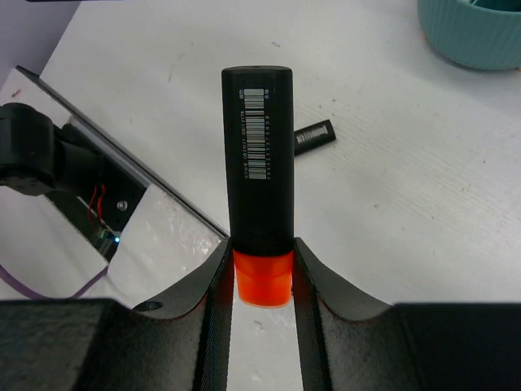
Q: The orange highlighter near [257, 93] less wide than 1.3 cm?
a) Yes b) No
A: b
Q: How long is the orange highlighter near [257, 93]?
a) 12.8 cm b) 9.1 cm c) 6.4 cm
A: b
